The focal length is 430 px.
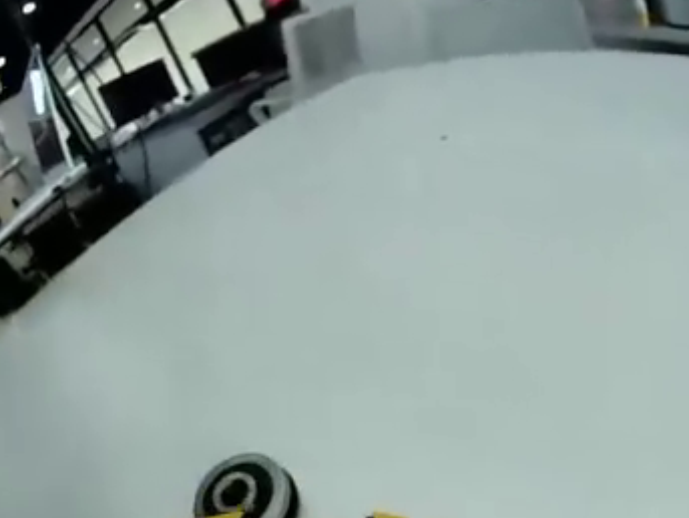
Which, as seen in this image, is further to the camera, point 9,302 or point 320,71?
point 9,302

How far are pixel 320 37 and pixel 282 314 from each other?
5.123 feet

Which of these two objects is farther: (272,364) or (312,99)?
(312,99)

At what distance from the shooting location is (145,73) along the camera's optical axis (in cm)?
239.5

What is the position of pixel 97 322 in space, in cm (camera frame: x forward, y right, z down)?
(34.5, -23.0, 5.5)

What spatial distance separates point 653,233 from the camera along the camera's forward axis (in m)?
0.220

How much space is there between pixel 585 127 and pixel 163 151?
79.37 inches

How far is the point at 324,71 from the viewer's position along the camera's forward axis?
5.307 feet

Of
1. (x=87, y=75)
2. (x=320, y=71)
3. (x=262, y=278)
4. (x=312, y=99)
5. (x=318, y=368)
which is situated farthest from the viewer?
(x=87, y=75)

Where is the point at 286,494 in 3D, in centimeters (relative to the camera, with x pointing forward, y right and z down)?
(13.7, -2.0, 8.6)

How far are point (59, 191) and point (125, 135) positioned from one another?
2122 mm

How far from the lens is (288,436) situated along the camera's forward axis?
182 millimetres

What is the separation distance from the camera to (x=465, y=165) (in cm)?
37.5

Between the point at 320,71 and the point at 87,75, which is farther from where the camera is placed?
the point at 87,75

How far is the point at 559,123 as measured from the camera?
41.1 centimetres

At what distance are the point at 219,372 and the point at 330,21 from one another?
164.6 cm

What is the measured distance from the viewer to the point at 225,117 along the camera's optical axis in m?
2.064

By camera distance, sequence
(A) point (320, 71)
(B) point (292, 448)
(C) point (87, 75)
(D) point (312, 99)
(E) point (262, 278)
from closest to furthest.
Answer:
(B) point (292, 448) → (E) point (262, 278) → (D) point (312, 99) → (A) point (320, 71) → (C) point (87, 75)

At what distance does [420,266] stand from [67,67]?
5.387m

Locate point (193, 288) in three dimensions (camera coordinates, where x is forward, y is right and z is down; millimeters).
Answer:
(336, -125, 23)

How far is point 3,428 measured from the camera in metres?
0.248

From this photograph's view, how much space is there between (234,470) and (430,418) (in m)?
0.085

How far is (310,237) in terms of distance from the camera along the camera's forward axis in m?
0.345
